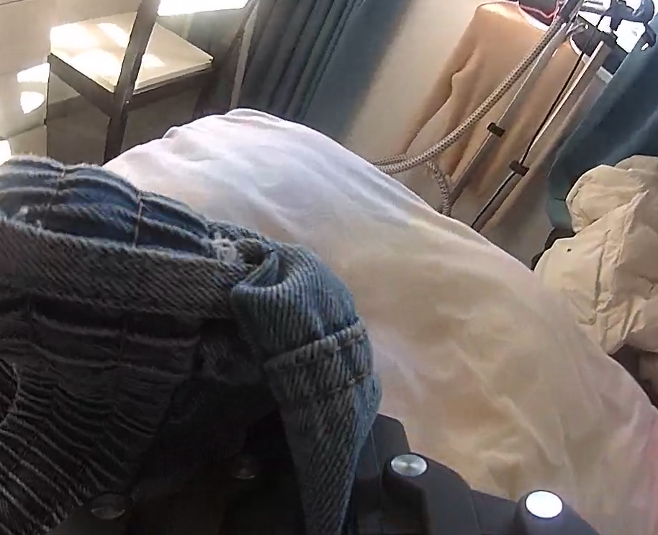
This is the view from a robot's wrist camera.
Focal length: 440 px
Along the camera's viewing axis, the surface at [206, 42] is 113 centimeters out.
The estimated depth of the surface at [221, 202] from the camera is 29 centimeters.
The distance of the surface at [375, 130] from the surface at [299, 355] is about 146 centimeters.
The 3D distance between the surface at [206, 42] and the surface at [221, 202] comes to 107 centimeters.
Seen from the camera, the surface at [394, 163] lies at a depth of 138 centimeters.
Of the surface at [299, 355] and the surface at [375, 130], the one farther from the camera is the surface at [375, 130].
